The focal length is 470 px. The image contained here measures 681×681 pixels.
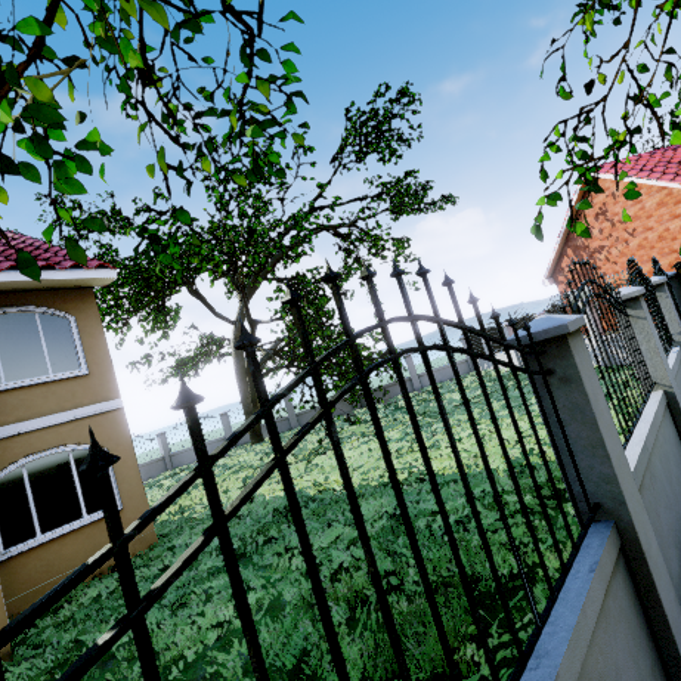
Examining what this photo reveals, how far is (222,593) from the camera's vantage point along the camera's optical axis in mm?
6711

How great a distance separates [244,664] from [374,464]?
675 centimetres

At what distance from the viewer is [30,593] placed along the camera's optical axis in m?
9.30

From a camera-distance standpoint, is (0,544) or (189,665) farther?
(0,544)

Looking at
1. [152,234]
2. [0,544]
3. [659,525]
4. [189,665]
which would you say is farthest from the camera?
[0,544]

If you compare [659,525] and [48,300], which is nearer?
[659,525]

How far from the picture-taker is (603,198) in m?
16.8

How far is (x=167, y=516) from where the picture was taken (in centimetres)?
1368

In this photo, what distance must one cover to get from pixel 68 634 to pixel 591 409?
7.88m

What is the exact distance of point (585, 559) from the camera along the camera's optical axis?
106 inches

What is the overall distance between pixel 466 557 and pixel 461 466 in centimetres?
386

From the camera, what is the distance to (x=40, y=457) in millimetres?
9930

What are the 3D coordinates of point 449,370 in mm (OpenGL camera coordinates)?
(6715, -1722, -28461)

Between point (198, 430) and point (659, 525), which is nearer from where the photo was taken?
point (198, 430)

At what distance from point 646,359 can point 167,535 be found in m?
10.6

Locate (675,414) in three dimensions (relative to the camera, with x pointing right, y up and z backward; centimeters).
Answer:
(427, -93, -577)

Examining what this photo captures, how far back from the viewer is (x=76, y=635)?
7.08m

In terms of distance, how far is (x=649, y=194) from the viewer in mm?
14659

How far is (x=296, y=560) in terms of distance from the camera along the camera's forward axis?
701cm

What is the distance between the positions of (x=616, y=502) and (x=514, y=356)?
65.5 ft

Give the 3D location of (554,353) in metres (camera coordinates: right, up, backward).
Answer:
(1.45, -0.08, -3.10)

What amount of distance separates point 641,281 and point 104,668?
948 centimetres

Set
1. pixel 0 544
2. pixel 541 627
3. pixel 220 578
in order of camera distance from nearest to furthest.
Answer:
pixel 541 627 < pixel 220 578 < pixel 0 544
